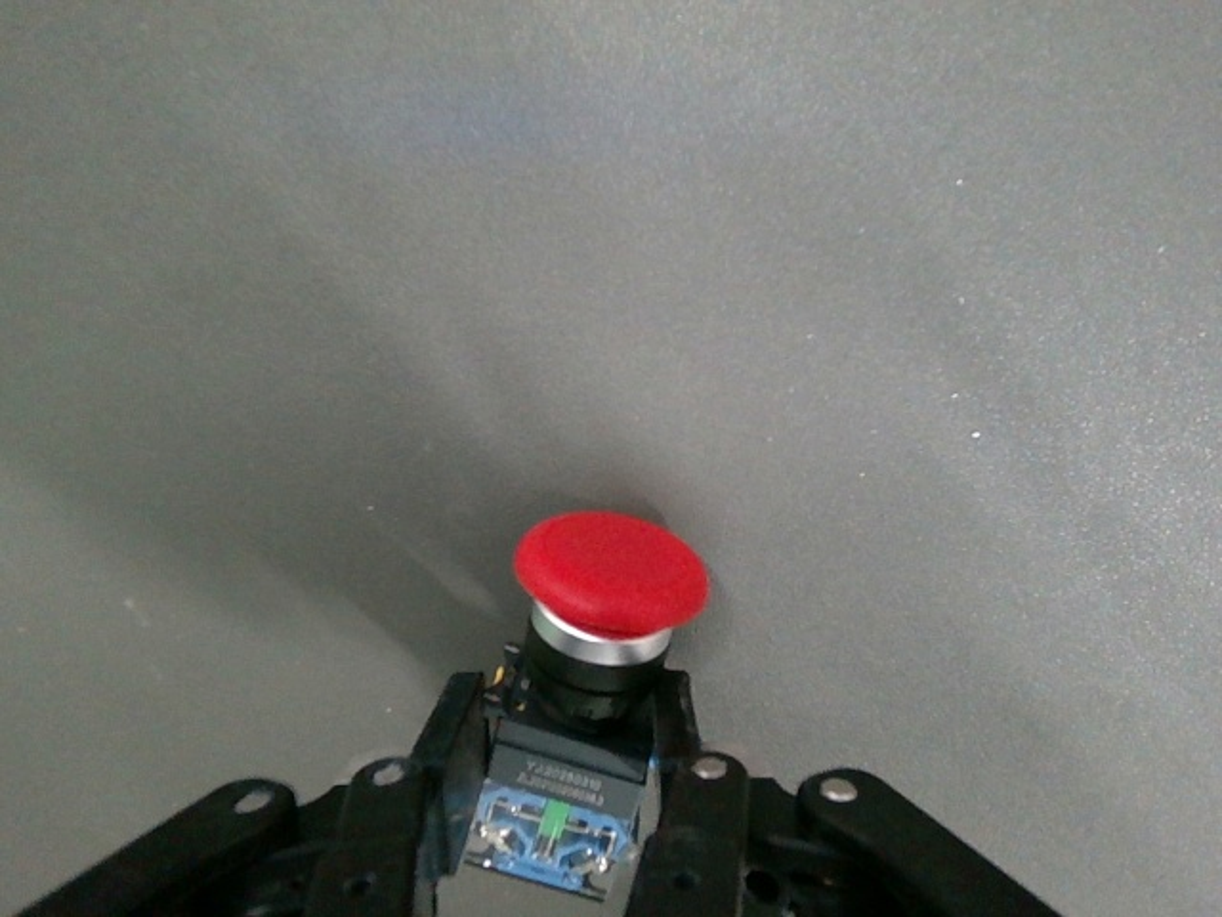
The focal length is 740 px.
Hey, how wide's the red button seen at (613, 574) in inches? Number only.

1.5

